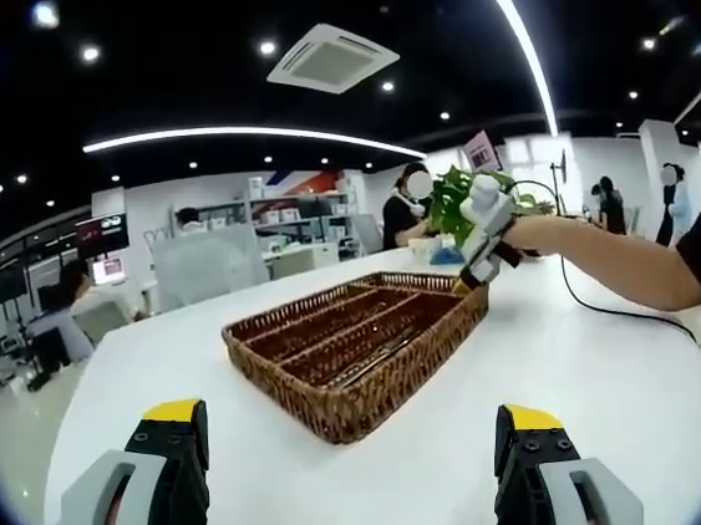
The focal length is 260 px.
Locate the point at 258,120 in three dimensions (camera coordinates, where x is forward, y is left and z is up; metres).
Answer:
(3.255, 1.327, 2.077)

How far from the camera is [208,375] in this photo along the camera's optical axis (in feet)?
0.991

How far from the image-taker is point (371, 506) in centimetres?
10.3

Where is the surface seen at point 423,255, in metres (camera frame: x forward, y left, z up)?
(0.945, -0.269, 0.027)

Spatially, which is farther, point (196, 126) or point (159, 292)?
point (196, 126)

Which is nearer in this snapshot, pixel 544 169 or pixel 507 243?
pixel 507 243

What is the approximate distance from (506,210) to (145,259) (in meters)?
5.290

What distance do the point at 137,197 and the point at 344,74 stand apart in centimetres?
429.9

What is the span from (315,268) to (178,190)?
346.4 cm

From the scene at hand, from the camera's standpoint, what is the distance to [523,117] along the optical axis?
3185 millimetres

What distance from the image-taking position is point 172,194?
13.663ft

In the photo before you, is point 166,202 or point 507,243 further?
point 166,202

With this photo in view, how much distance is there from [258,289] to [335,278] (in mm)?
287

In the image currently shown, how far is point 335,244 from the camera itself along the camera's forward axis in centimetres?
339.5

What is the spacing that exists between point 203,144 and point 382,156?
3749mm

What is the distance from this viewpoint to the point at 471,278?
0.372 meters

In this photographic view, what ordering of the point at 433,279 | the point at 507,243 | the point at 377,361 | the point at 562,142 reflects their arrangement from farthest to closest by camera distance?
the point at 562,142 > the point at 433,279 > the point at 507,243 > the point at 377,361

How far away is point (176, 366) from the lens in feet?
1.091

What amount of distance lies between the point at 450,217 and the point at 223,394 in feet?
2.394

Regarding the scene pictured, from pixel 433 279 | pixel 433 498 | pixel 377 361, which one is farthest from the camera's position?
pixel 433 279

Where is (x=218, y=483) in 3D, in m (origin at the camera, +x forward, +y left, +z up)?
(0.121, 0.097, -0.155)

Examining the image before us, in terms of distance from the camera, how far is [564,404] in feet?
0.454

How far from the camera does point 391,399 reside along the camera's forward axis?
0.656ft
